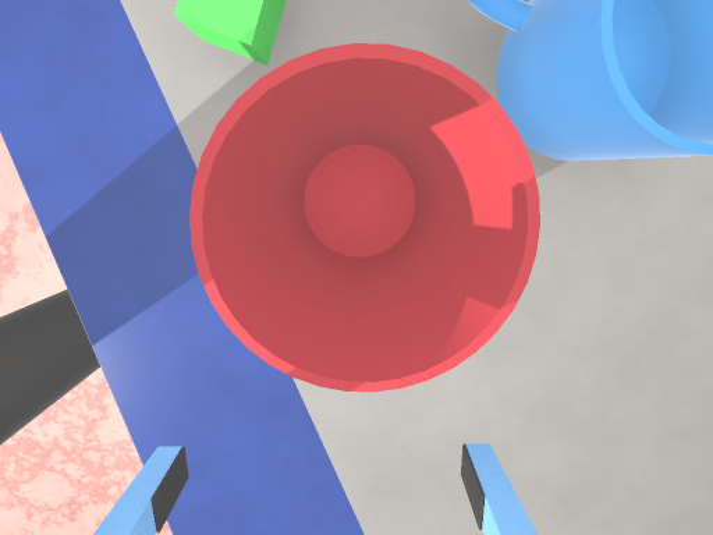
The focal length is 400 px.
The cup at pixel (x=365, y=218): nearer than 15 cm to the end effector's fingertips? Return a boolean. True
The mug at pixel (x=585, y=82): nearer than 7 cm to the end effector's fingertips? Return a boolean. False
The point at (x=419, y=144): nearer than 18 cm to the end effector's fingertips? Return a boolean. True
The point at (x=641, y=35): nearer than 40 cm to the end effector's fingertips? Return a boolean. True
